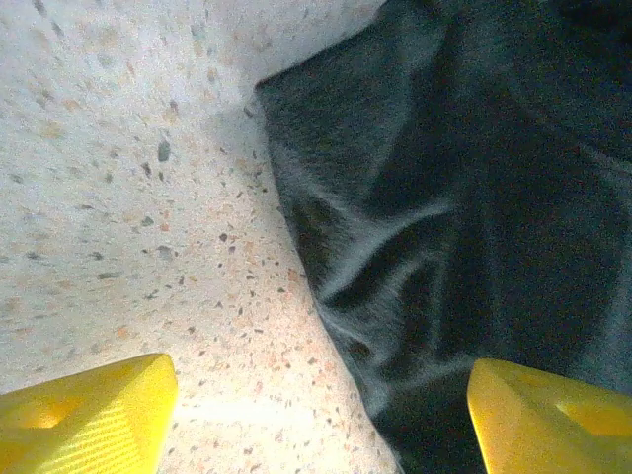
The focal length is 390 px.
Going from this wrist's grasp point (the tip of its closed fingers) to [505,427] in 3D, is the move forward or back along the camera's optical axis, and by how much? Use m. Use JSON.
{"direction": "back", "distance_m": 0.017}

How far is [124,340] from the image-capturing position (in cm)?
11.0

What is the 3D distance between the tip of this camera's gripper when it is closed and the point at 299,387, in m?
0.047

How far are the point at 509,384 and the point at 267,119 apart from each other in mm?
90

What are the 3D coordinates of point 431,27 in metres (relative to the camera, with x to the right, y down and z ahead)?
(0.039, -0.070, 0.128)

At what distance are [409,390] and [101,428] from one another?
106 mm

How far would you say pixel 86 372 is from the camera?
0.259 feet

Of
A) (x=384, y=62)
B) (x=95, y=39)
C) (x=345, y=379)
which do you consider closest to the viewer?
(x=95, y=39)

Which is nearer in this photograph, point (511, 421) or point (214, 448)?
point (511, 421)

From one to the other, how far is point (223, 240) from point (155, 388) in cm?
4.6

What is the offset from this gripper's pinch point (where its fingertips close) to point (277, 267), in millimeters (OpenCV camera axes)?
(-14, -24, 32)

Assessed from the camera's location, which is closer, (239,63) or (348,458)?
(239,63)

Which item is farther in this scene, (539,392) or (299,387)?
(299,387)

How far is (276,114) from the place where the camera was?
11.2 cm

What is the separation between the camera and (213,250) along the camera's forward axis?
115mm

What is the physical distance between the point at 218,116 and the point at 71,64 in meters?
0.037

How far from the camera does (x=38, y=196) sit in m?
0.096

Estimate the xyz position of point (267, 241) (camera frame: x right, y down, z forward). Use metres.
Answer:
(-0.015, 0.002, 0.122)

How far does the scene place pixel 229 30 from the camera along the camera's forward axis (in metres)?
0.107

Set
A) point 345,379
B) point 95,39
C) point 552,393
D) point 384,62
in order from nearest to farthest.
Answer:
point 552,393, point 95,39, point 384,62, point 345,379

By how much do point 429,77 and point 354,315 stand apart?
8.5 centimetres

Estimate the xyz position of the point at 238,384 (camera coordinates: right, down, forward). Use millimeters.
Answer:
(-25, 49, 126)

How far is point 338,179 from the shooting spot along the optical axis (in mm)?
118

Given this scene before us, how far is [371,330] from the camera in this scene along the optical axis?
0.133 meters

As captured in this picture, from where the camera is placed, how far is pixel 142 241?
10.7 centimetres

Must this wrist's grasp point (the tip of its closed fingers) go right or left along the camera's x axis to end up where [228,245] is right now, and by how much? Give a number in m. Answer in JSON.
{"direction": "left", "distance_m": 0.028}

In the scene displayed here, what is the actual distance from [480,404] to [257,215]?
7.8 cm
